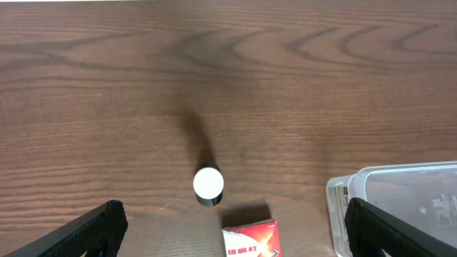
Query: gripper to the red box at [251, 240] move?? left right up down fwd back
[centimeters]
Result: right: 2.7 / down: 17.6 / forward: 12.4
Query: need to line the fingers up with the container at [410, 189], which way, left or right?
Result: right
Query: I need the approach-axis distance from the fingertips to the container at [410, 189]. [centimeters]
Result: 20.7
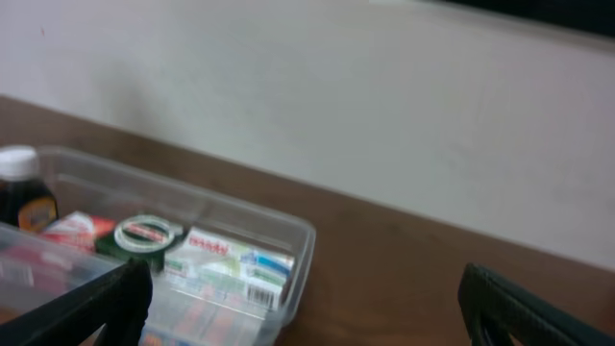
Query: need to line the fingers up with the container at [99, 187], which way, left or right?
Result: left
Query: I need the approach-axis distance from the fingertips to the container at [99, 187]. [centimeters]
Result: 24.0
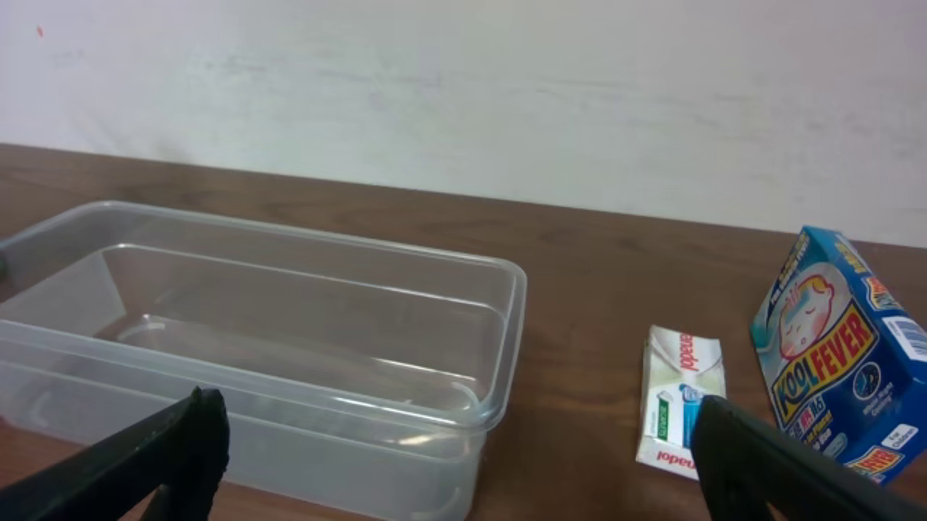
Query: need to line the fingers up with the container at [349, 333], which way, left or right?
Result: left
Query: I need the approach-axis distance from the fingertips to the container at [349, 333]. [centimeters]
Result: 22.1
